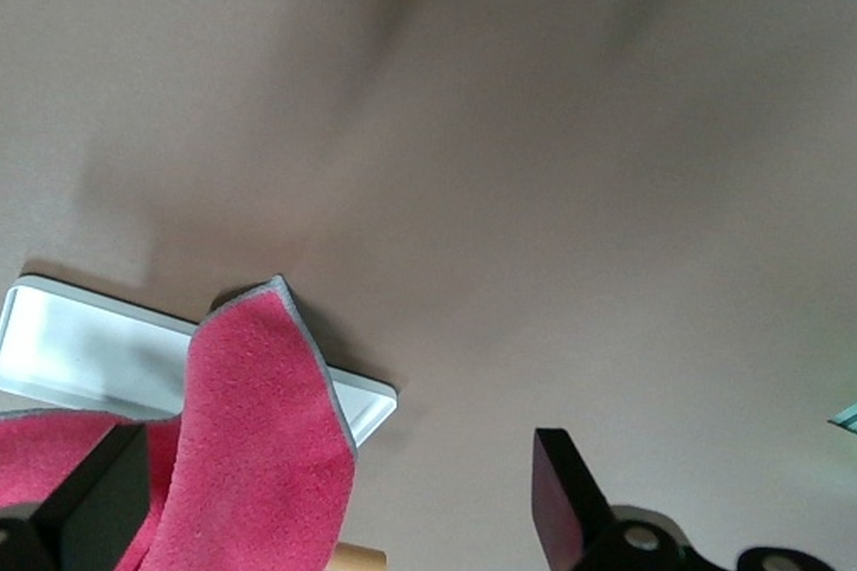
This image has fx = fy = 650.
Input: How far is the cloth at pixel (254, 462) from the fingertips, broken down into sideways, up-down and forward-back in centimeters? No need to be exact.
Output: 6 centimetres left, 9 centimetres down and 16 centimetres forward
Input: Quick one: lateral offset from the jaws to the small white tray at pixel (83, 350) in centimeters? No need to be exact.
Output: 17 centimetres left
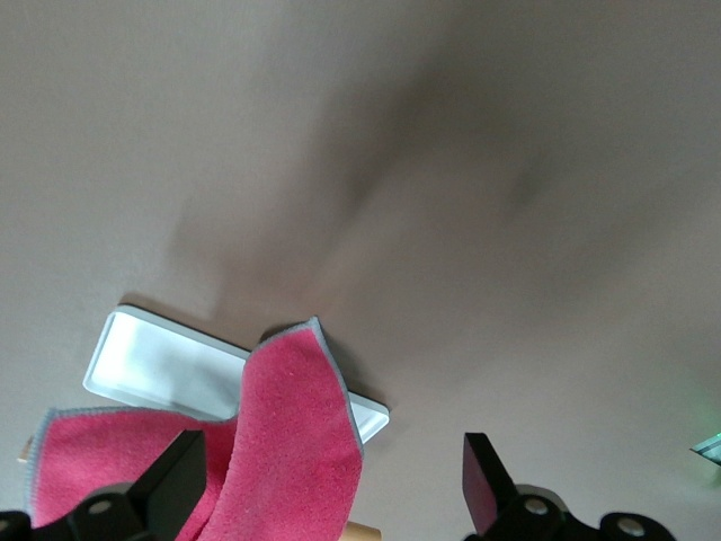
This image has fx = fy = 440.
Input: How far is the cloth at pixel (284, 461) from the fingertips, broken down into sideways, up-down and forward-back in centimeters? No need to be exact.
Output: 4 centimetres left, 7 centimetres down and 12 centimetres forward
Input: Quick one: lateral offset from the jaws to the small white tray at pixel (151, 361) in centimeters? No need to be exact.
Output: 16 centimetres left
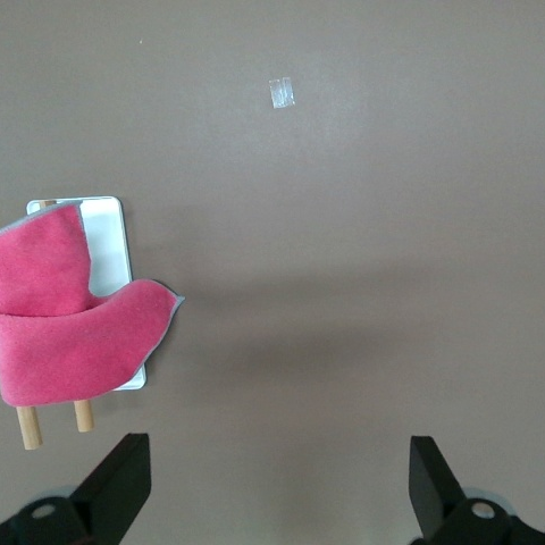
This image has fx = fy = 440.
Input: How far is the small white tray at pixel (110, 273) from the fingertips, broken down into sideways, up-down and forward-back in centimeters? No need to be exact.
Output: 23 centimetres left, 3 centimetres up and 37 centimetres forward
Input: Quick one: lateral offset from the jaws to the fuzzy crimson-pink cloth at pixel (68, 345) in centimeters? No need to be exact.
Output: 23 centimetres left
